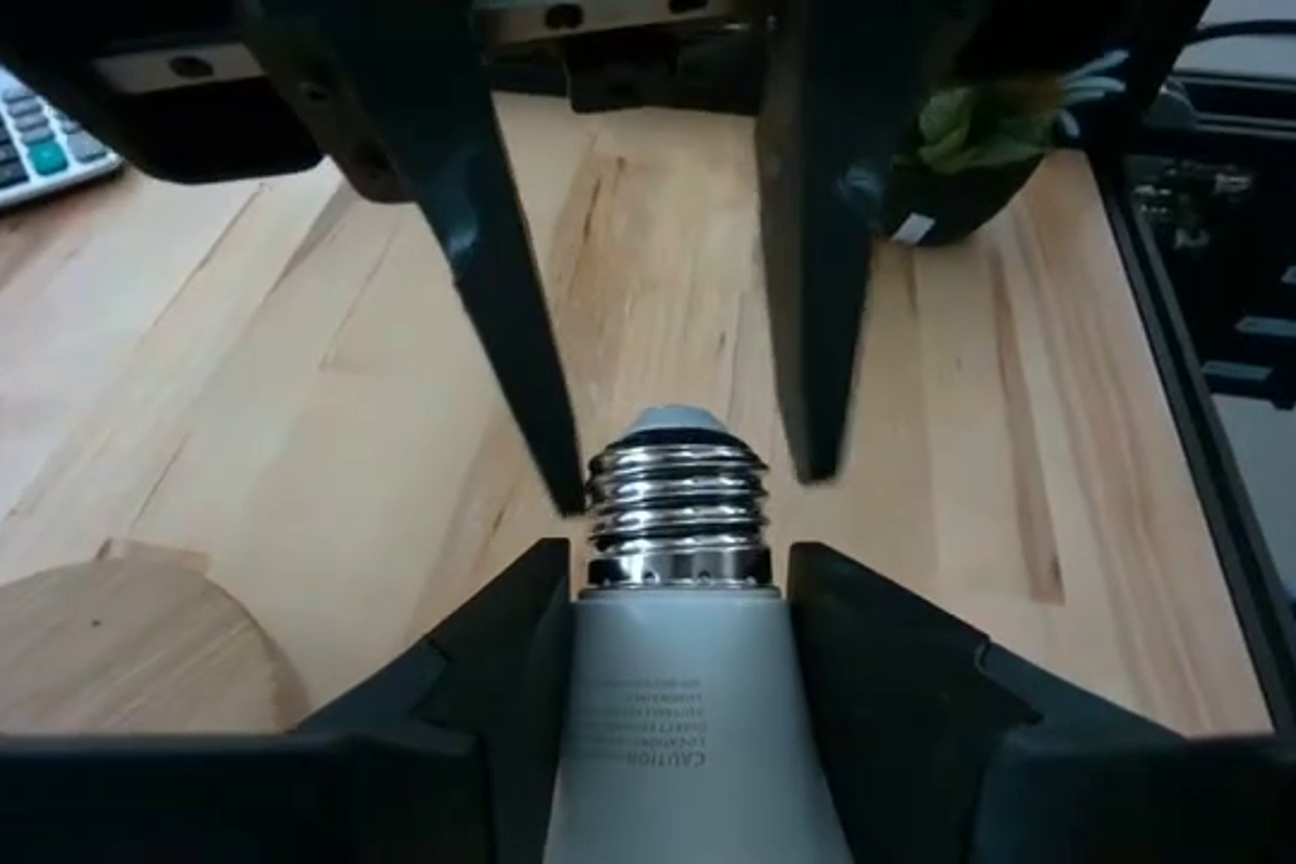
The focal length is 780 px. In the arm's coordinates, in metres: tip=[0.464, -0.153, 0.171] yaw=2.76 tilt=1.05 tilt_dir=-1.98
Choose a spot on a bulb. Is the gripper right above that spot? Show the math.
Bulb: at (692, 783)
Spot straight below the gripper: (683, 573)
Offset right in the image ~ -0.002 m
Offset up in the image ~ -0.032 m
Image right, in the arm's axes = (cos(yaw), sin(yaw)) = (cos(2.76), sin(2.76)) = (-0.928, 0.372)
Image up, in the arm's axes = (-sin(yaw), cos(yaw)) = (-0.372, -0.928)
Move = offset right * image right + offset up * image up = -0.002 * (-0.928, 0.372) + (-0.032) * (-0.372, -0.928) = (0.014, 0.029) m
Goal = tip + move = (0.464, -0.153) + (0.014, 0.029) = (0.478, -0.124) m
Distance to move = sqrt(0.014**2 + 0.029**2) = 0.032 m
Lined up (within 0.02 m)? 0.032 >= 0.02, so no
